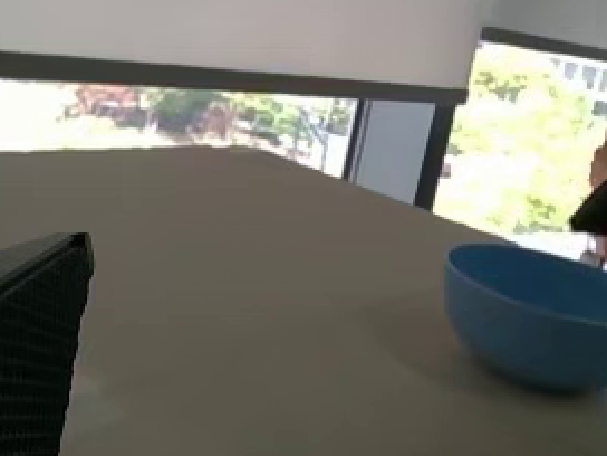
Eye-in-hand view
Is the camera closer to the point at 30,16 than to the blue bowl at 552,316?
No
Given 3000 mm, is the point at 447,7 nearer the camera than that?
Yes
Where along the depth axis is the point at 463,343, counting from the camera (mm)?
509
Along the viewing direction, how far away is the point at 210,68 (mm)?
980
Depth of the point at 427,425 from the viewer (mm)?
443
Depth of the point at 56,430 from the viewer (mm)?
94
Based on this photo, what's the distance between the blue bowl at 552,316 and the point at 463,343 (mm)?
60
